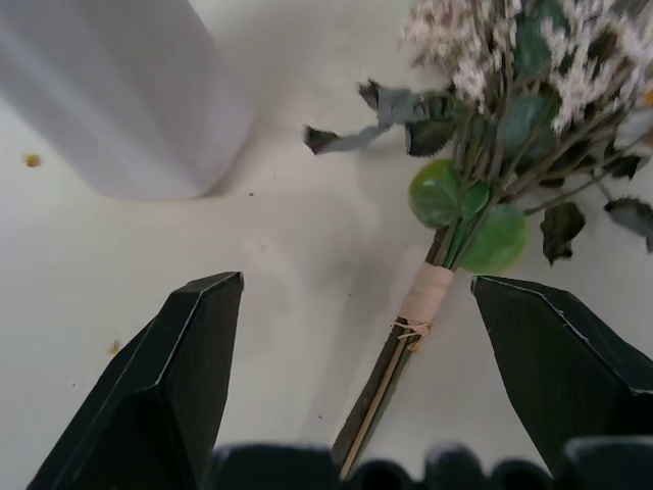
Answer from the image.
how far away is the surface at <451, 108> from the camera in this shot
[mm] No need to be exact. -> About 145 millimeters from the camera.
Where in the image can you see the tan-taped stem binding? Not visible? Then just say unknown. -> <424, 296>
